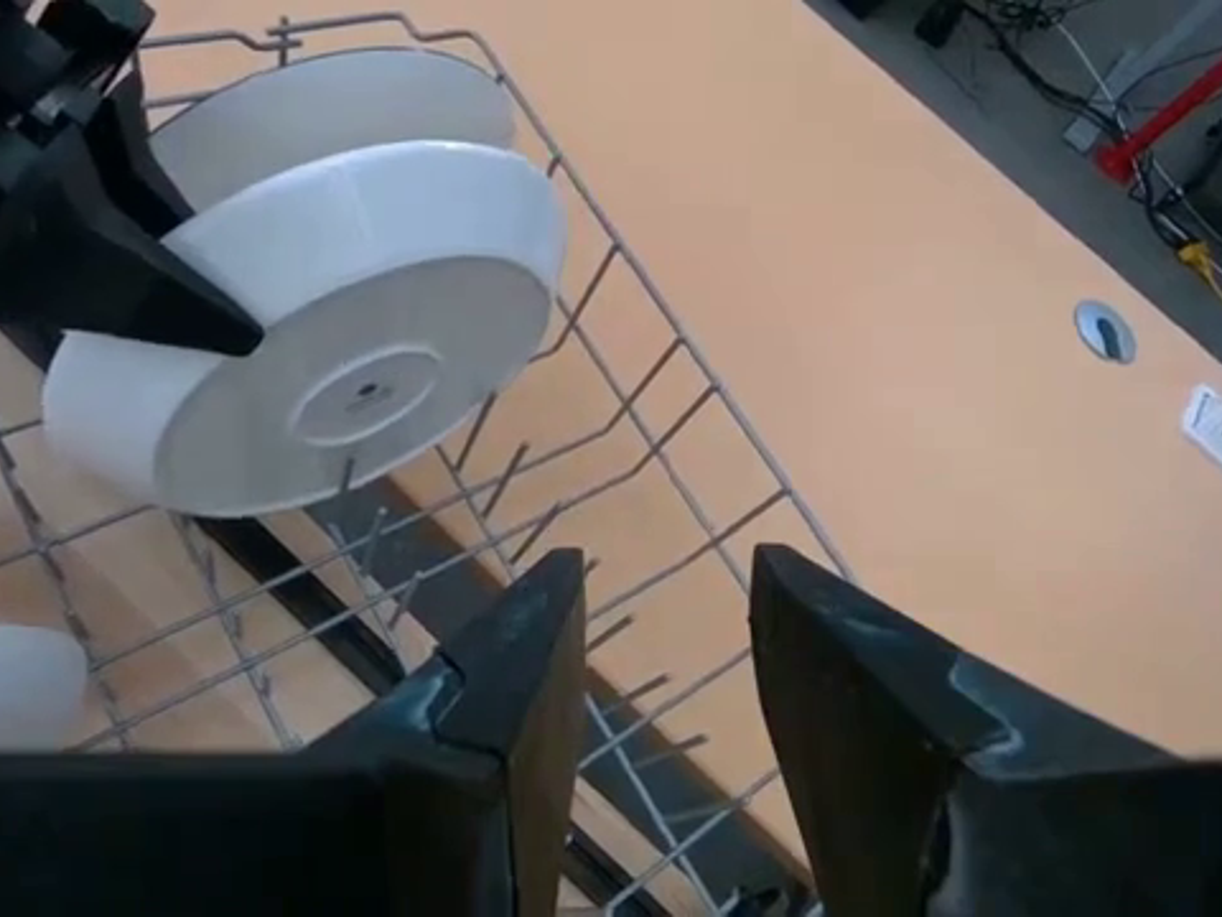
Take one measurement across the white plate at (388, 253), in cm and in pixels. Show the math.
Real size ≈ 18.7 cm
Opposite edges: (66, 456), (560, 209)
Size in the image = √((560 − 66)² + (456 − 209)²) = 552 px
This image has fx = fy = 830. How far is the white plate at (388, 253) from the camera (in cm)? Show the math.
Depth = focal length × real size / size in the image = 830 × 18.7 / 552 = 28.1 cm
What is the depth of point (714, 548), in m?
0.554
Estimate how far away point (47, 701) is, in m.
0.255
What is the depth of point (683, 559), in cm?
54.4
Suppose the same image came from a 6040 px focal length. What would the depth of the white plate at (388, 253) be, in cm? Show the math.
Depth = focal length × real size / size in the image = 6040 × 18.7 / 552 = 204.6 cm
